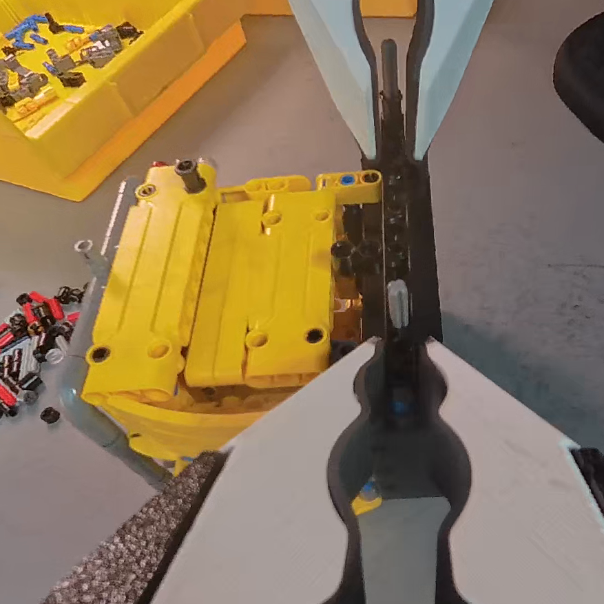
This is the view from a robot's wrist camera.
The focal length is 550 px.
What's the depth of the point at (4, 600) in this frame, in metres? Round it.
0.23 metres.
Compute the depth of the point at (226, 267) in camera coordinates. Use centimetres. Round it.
18 centimetres.
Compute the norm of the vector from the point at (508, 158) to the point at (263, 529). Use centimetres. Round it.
28 centimetres.
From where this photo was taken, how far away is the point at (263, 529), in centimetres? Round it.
8 centimetres.
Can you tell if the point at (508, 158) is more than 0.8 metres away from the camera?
No.
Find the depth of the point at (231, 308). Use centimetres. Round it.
17 centimetres.
